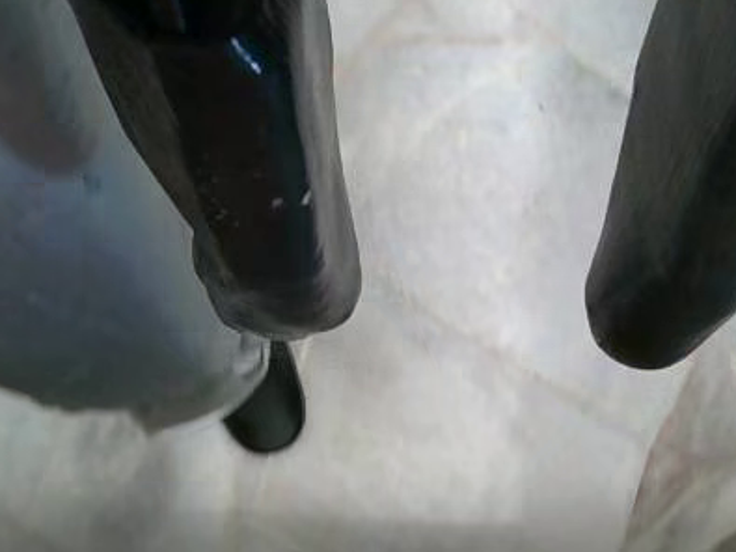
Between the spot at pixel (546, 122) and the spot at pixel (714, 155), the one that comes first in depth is the spot at pixel (714, 155).
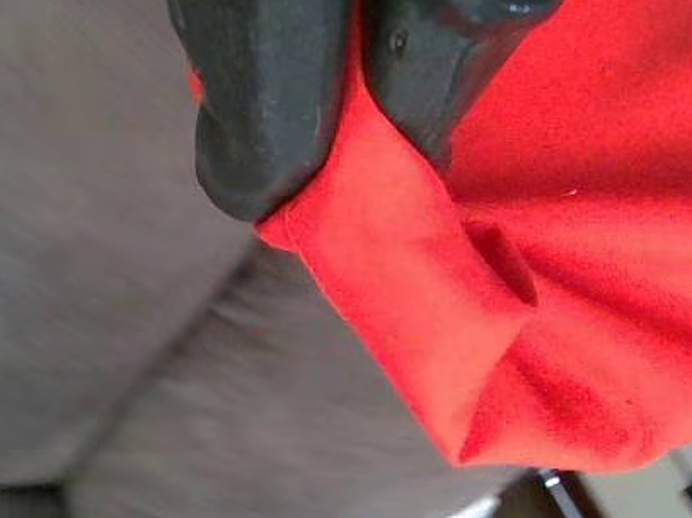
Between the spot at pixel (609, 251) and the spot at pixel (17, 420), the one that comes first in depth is the spot at pixel (609, 251).
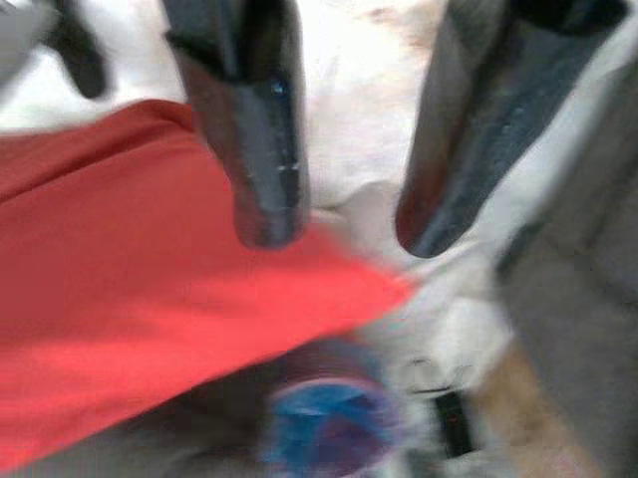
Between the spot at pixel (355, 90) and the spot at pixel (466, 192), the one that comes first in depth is the spot at pixel (466, 192).
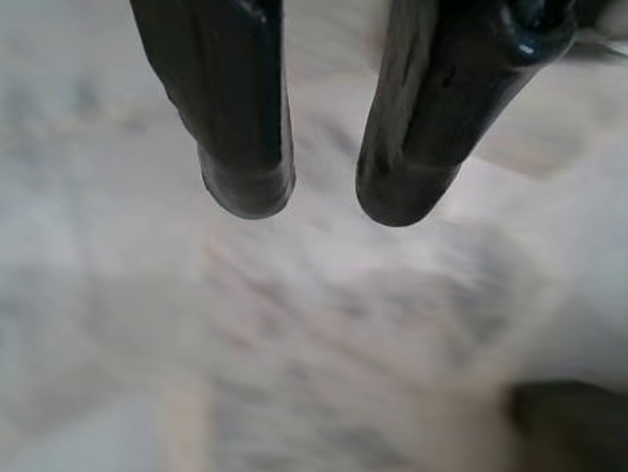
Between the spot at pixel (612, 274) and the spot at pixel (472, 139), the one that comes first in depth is the spot at pixel (472, 139).
